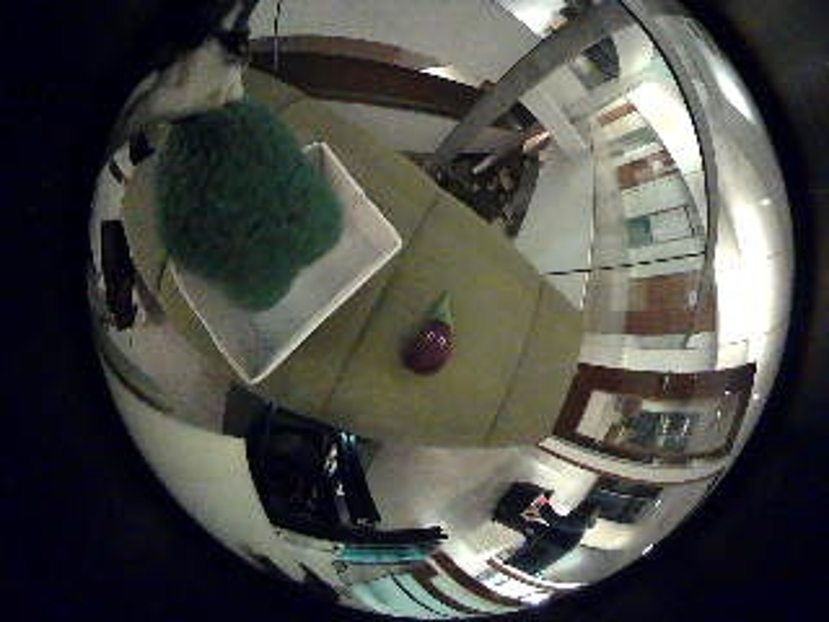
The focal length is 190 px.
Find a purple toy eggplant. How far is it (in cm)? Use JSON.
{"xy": [428, 353], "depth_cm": 39.9}
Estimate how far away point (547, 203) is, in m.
3.79
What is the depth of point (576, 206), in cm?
299.7
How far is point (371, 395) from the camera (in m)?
0.41
